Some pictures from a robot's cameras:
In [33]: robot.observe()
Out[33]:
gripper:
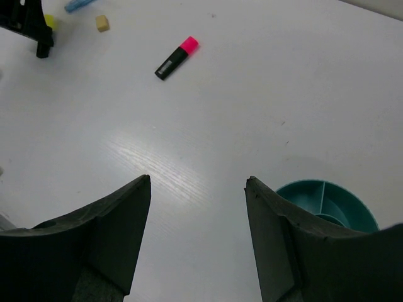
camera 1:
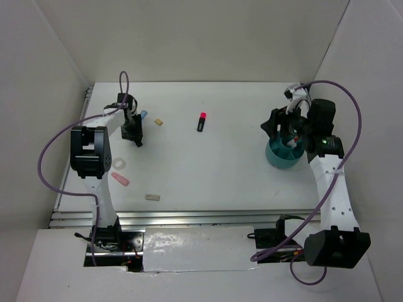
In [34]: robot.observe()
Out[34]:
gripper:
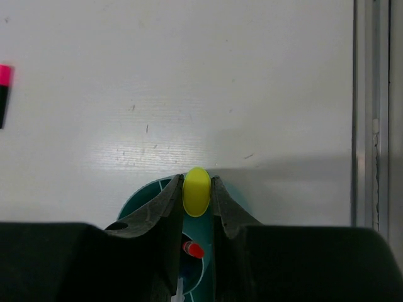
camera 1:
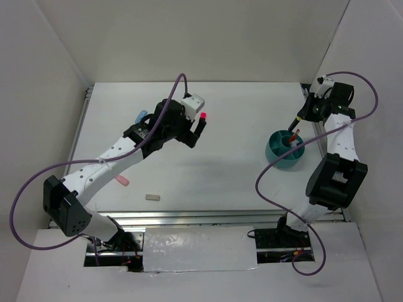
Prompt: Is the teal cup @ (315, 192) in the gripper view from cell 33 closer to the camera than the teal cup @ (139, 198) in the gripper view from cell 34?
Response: Nope.

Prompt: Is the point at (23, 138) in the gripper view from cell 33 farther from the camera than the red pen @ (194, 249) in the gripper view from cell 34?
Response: Yep.

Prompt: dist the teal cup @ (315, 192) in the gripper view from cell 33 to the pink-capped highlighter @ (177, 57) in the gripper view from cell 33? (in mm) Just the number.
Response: 347

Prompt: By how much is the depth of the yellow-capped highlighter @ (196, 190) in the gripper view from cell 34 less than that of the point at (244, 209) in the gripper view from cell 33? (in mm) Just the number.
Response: 263

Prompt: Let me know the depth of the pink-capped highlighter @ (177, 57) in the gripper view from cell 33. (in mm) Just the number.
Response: 482

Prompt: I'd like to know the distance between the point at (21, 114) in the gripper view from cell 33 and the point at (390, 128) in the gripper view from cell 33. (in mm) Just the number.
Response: 696

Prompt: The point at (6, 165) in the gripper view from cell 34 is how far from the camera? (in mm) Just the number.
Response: 406

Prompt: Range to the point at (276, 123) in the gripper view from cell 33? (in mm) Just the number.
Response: 436

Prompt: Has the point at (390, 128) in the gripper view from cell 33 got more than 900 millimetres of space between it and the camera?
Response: Nope.

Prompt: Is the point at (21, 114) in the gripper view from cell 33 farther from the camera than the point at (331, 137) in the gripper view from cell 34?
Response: Yep.

